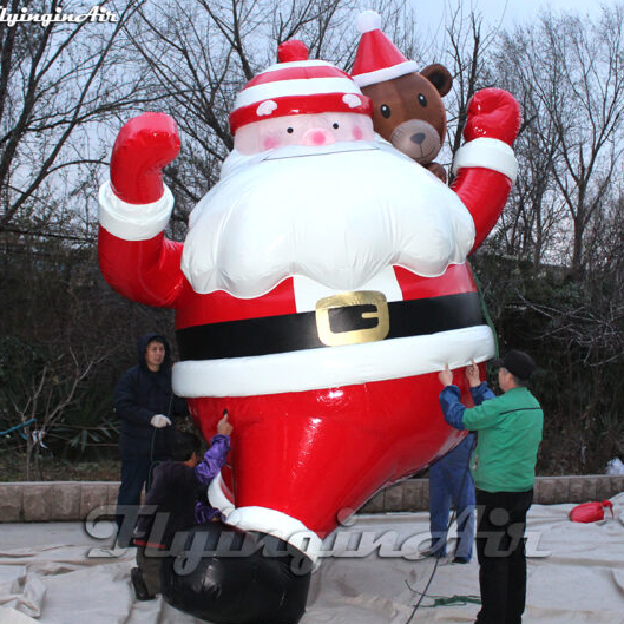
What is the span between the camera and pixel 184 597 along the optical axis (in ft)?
10.4

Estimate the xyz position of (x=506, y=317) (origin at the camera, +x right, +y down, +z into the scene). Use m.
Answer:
(2.06, 0.06, 9.09)

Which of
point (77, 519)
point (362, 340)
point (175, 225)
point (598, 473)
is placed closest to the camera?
point (362, 340)

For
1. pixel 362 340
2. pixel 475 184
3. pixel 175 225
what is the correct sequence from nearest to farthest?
pixel 362 340, pixel 475 184, pixel 175 225

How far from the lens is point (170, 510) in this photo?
373 cm

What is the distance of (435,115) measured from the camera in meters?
4.23

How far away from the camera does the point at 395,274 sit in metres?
3.44

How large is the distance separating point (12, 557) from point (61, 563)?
34 cm

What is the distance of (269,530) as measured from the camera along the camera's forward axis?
3.24 m

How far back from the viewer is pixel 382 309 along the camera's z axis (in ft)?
11.0

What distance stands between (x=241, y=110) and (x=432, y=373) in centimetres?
151

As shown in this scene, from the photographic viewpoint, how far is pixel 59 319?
28.7ft

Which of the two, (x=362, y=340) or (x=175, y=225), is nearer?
(x=362, y=340)

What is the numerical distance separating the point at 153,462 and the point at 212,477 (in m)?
1.43

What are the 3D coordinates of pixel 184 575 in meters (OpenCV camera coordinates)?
(-0.47, 0.97, 3.17)

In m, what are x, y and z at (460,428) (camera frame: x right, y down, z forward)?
(0.59, 0.46, 3.41)

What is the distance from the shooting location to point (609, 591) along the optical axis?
4250 millimetres

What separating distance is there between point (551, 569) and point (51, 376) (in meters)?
4.86

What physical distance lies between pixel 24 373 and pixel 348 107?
18.0 feet

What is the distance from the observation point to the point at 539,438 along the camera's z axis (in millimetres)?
3573

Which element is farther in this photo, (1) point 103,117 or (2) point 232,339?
(1) point 103,117

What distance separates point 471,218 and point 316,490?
1.37 metres

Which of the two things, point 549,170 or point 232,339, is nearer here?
point 232,339
